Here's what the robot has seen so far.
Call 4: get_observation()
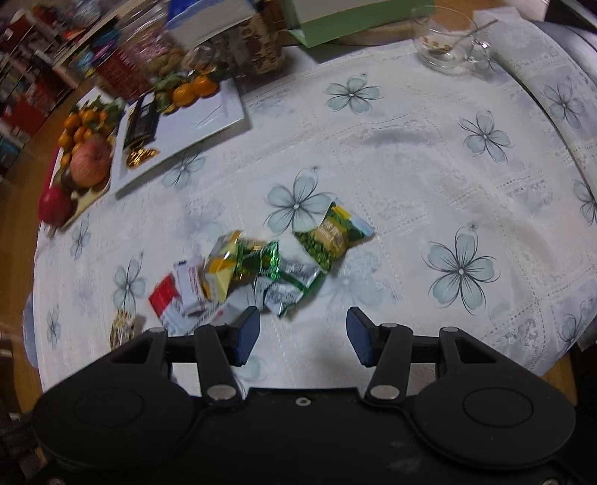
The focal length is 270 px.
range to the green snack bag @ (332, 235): 24.9 centimetres
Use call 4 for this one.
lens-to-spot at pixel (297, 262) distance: 27.3 centimetres
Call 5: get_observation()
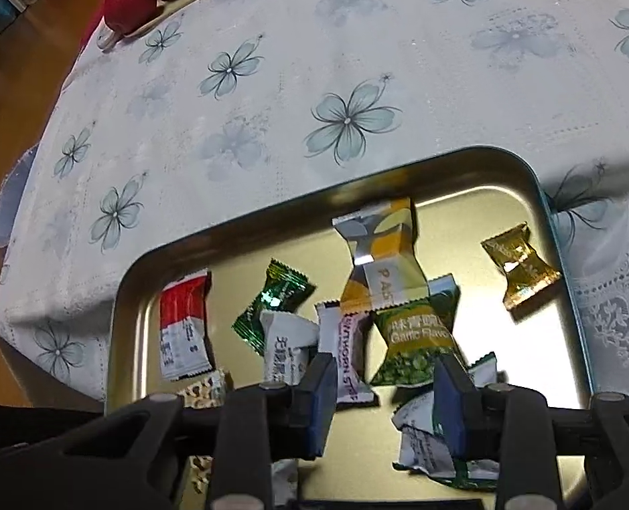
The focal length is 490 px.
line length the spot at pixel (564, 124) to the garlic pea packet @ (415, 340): 17.4 centimetres
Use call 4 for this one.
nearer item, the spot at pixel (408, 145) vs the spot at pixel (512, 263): The spot at pixel (512, 263)
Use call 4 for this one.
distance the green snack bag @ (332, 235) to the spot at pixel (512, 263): 18.6 centimetres
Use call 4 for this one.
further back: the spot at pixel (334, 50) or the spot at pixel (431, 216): The spot at pixel (334, 50)
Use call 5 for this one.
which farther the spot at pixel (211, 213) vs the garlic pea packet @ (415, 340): The spot at pixel (211, 213)
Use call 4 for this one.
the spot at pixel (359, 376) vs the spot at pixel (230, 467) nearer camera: The spot at pixel (230, 467)
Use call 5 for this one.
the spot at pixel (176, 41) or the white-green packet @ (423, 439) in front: The white-green packet @ (423, 439)
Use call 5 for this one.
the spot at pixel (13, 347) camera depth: 51.2 centimetres
